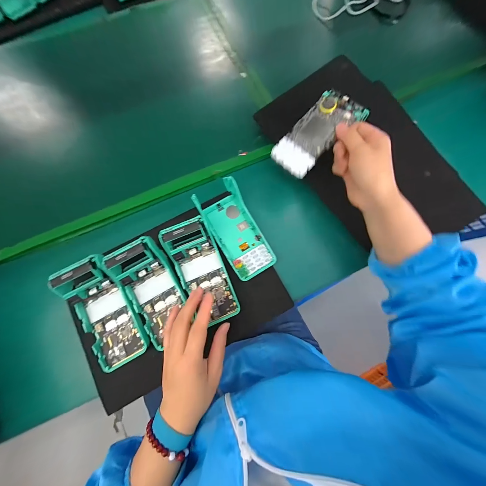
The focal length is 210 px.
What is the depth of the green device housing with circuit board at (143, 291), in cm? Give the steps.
Edge pixels: (102, 257), (162, 349)
Physical span ≈ 17.5 cm
Span in the image = √((162 − 102)² + (349 − 257)²) = 110 px
Depth = focal length × physical span / span in the image = 210 × 17.5 / 110 = 33.4 cm
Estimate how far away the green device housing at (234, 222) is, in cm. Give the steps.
Edge pixels: (223, 177), (272, 266)
Physical span ≈ 17.8 cm
Span in the image = √((272 − 223)² + (266 − 177)²) = 102 px
Depth = focal length × physical span / span in the image = 210 × 17.8 / 102 = 36.6 cm
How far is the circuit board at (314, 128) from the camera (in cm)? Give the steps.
Edge pixels: (352, 100), (286, 171)
Physical span ≈ 15.3 cm
Span in the image = √((352 − 286)² + (171 − 100)²) = 97 px
Depth = focal length × physical span / span in the image = 210 × 15.3 / 97 = 33.1 cm
